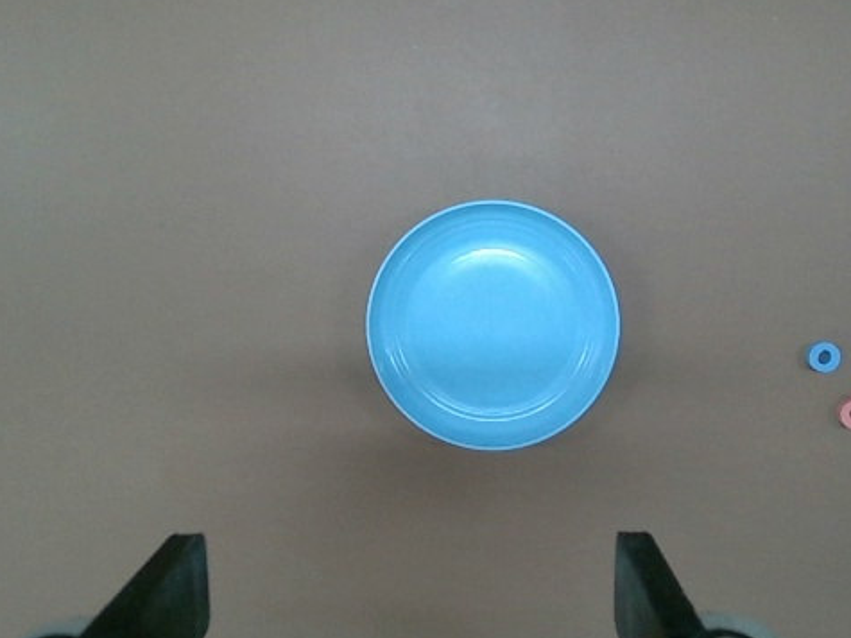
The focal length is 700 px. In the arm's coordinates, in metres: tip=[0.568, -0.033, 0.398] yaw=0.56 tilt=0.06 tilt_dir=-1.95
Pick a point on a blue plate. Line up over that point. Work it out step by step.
Blue plate: pixel (493, 305)
Spot straight below the gripper: (469, 301)
Gap right in the image ≈ 0.020 m
Gap up in the image ≈ -0.003 m
Image right, in the arm's axes = (cos(yaw), sin(yaw)) = (cos(0.56), sin(0.56)) = (0.847, 0.531)
Image up, in the arm's axes = (-sin(yaw), cos(yaw)) = (-0.531, 0.847)
Move = gap right × image right + gap up × image up = 0.020 × (0.847, 0.531) + (-0.003) × (-0.531, 0.847) = (0.019, 0.008) m
Target = tip + move = (0.568, -0.033) + (0.019, 0.008) = (0.587, -0.025) m
Length of the move = √(0.019² + 0.008²) = 0.021 m
Lined up already (within 0.02 m)? 0.021 ≥ 0.02, so no
